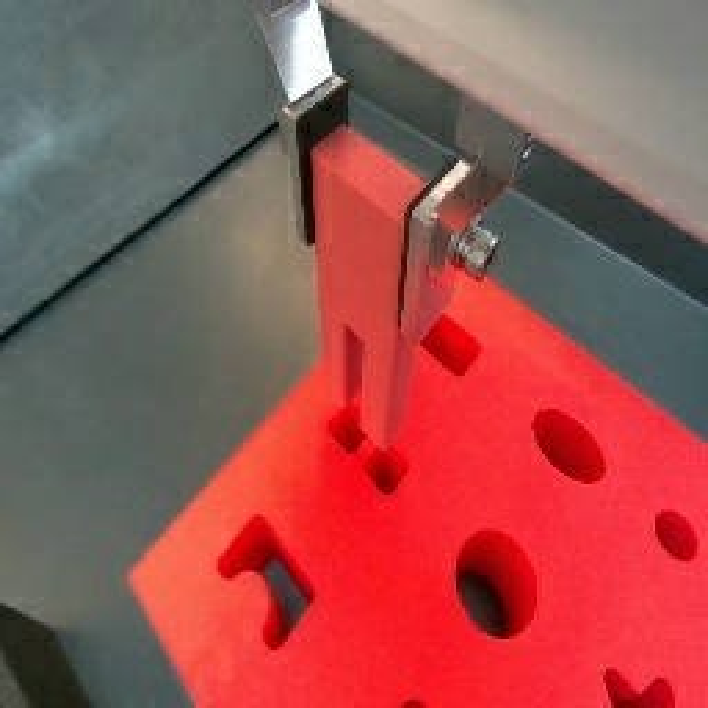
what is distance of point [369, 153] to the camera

12.7 centimeters.

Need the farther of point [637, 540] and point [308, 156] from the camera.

Point [637, 540].

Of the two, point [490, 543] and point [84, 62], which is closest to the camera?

Point [490, 543].

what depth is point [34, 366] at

30.4 centimeters.

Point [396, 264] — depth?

12.2 centimeters.

